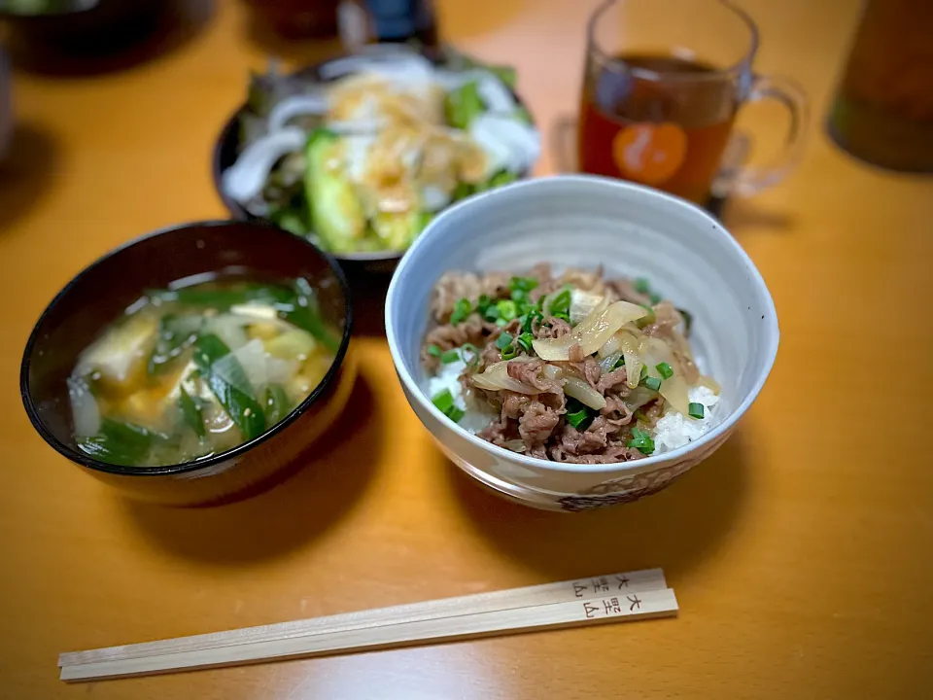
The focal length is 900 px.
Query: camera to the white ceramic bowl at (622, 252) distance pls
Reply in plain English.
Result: The range from the camera to the white ceramic bowl at (622, 252) is 36.9 cm.
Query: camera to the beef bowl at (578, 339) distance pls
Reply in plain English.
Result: The range from the camera to the beef bowl at (578, 339) is 31.1 cm.
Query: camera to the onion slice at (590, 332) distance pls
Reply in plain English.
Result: The range from the camera to the onion slice at (590, 332) is 31.3 cm.
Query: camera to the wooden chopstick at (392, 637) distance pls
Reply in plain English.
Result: The range from the camera to the wooden chopstick at (392, 637) is 31.0 cm.
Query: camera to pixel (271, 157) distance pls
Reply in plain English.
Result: The range from the camera to pixel (271, 157) is 43.1 cm.
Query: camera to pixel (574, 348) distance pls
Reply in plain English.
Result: The range from the camera to pixel (574, 348) is 30.6 cm.
